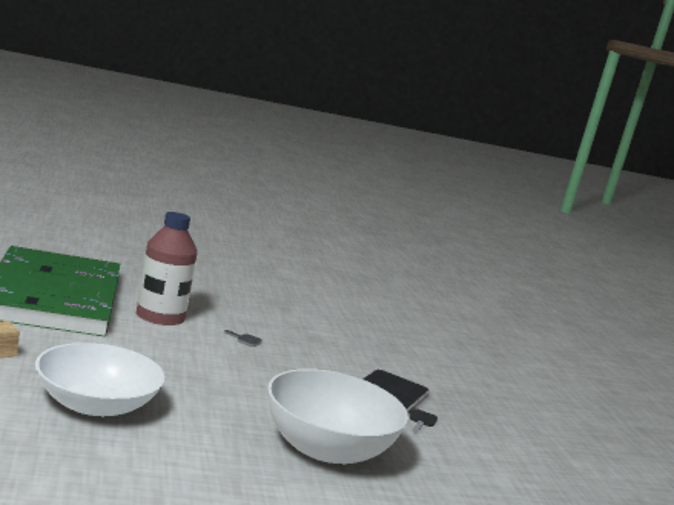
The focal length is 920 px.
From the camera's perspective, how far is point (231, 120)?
2.790 metres

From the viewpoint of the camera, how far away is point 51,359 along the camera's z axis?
87.8 cm

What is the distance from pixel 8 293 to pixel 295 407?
36.8 centimetres

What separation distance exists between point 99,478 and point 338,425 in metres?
0.270

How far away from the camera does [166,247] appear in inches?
42.41

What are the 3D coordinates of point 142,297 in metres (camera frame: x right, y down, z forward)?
(-0.237, 0.054, 1.101)

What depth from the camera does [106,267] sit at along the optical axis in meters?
1.191

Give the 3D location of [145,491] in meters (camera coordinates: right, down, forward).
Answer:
(-0.159, 0.198, 0.743)

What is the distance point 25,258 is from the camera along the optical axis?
115.5 centimetres

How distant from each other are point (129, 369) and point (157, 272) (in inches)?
7.64

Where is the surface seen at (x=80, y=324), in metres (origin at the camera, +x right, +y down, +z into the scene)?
(-0.290, 0.081, 1.020)

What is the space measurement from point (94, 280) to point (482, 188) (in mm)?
1657

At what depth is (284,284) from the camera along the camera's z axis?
1.360 m

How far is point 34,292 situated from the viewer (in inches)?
41.44

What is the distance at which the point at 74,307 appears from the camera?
1035 mm

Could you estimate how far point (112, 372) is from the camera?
2.992 feet
